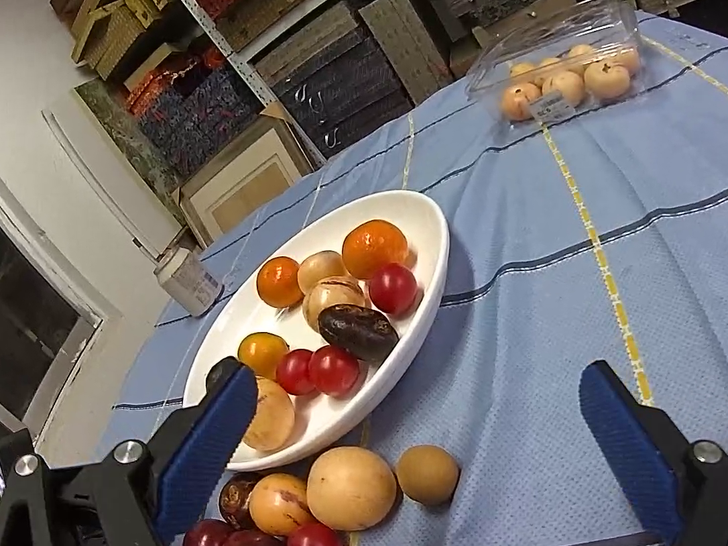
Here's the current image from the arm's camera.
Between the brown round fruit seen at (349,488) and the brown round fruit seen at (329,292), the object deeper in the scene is the brown round fruit seen at (329,292).
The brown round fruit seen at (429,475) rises 22 millimetres from the table.
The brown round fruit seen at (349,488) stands 32 millimetres high.
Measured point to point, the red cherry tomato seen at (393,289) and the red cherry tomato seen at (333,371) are 62 millimetres apart.
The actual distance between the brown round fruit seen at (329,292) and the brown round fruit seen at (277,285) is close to 98 millimetres.
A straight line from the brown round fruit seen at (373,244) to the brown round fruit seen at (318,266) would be 51 millimetres long.
